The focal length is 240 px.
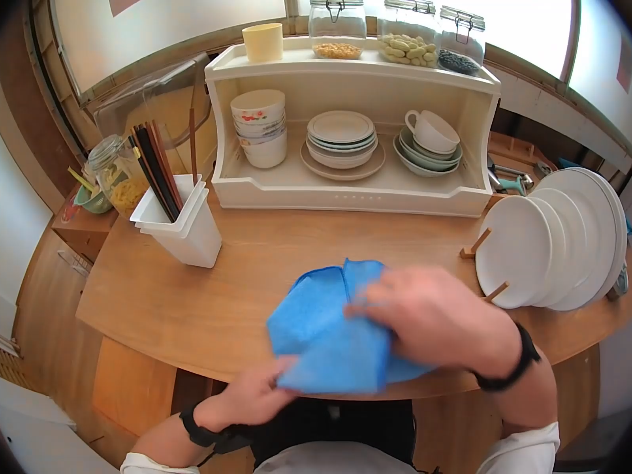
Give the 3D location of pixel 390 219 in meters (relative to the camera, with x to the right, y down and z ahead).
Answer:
(0.146, -0.035, 0.462)

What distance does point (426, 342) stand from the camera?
15.4 centimetres

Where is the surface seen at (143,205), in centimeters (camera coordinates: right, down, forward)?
(-26.5, -4.8, 30.5)

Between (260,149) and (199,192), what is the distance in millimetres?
215

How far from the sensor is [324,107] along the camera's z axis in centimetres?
59.1

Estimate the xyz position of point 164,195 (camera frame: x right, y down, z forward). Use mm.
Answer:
(-239, -66, 327)

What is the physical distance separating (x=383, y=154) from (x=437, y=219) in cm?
19.1

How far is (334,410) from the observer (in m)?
0.541

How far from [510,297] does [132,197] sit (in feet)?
2.482

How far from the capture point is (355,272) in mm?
386

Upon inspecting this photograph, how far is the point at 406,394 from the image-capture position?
28.7cm

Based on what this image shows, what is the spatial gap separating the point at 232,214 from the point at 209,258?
4.90 inches

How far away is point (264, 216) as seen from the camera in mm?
477

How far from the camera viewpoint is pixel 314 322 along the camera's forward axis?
0.322 m

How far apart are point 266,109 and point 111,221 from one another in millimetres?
724

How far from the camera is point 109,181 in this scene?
521mm

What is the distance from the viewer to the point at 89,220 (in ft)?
2.113
